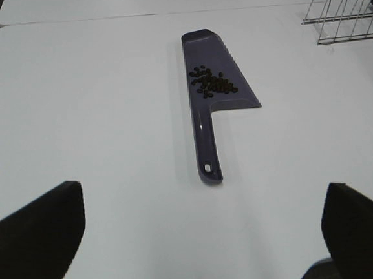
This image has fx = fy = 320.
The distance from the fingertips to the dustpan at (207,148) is thirty-two centimetres.
